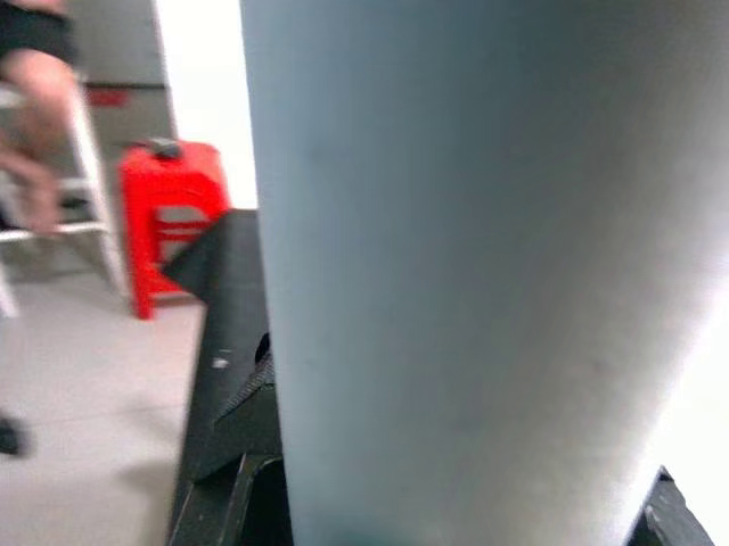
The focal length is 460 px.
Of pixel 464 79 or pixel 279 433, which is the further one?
pixel 279 433

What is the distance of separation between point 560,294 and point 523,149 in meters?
0.014

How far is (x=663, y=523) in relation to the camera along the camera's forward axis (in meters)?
0.061

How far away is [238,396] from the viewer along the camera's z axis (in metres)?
0.071

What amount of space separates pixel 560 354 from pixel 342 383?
0.024 meters

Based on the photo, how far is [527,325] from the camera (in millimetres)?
45

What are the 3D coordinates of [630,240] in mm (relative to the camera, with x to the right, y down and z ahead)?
(25, -2, 43)

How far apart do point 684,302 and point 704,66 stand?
0.072ft

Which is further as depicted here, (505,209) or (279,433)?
(279,433)

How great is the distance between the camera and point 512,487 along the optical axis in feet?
0.178

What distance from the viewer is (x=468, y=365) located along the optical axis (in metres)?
0.047

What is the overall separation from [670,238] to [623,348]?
0.012m

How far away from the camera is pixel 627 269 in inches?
1.71

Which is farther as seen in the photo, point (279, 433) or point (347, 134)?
point (279, 433)

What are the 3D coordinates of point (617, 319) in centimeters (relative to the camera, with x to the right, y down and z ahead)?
(2.5, 0.5, 4.5)

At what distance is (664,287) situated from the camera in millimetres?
45

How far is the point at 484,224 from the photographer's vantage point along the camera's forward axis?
4.2 cm

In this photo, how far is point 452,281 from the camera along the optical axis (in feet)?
0.145

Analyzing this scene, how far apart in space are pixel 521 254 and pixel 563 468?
28 millimetres

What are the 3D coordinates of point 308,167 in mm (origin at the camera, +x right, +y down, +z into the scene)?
(-6, -10, 45)
